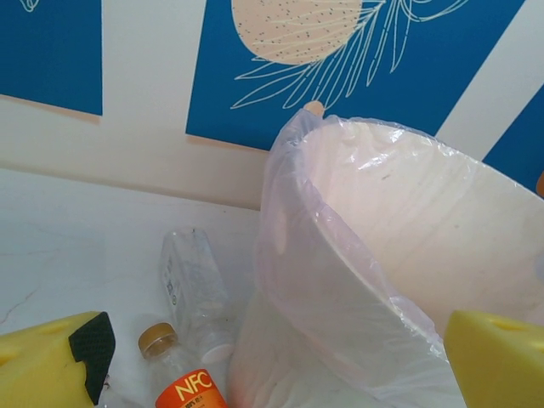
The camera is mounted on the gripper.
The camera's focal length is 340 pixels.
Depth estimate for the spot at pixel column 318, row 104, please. 52.6 centimetres
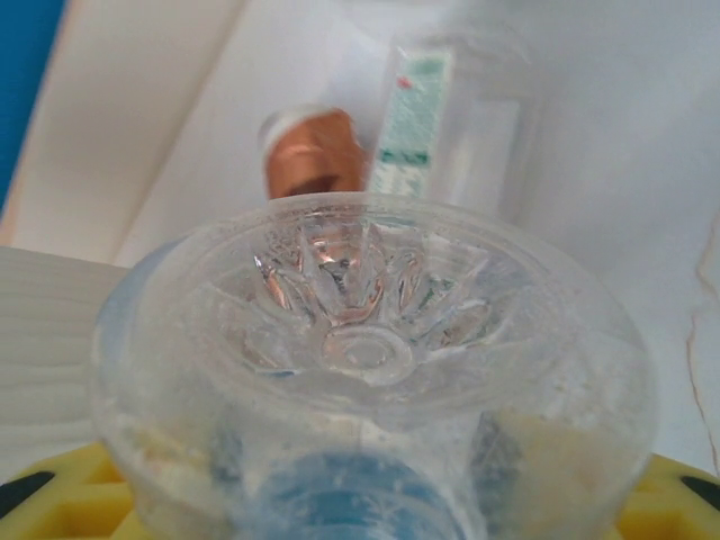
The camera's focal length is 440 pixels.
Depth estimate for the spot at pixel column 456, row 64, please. 16.7 centimetres
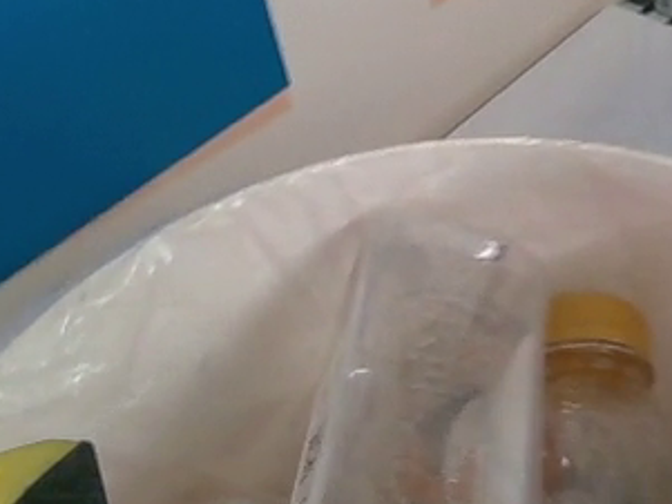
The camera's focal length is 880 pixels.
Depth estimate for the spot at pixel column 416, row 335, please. 24.8 centimetres
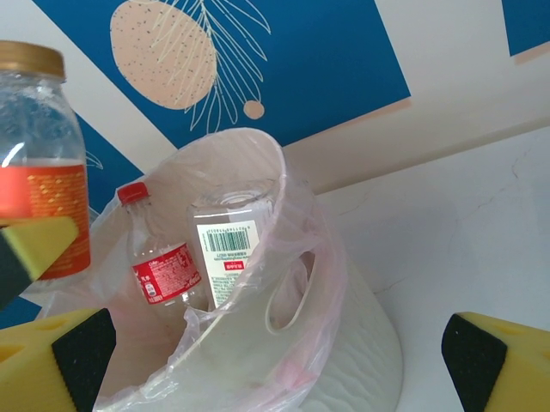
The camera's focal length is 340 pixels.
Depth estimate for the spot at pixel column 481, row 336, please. 7.8 centimetres
